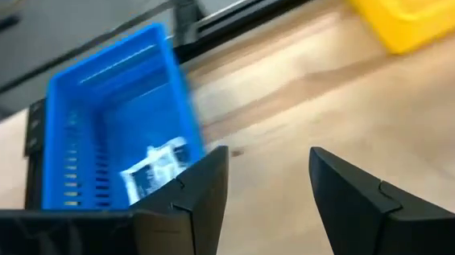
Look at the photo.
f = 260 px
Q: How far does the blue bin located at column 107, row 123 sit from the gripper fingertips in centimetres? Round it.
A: About 21 cm
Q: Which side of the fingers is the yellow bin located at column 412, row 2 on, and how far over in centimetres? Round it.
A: 13 cm to the right
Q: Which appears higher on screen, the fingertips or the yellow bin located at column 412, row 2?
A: The yellow bin located at column 412, row 2
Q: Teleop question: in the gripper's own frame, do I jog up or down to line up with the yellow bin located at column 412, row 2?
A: Up
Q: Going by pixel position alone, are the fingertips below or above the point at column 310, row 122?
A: Below
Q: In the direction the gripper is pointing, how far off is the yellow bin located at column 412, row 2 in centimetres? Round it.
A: About 14 cm
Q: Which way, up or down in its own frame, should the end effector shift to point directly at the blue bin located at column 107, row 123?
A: Down
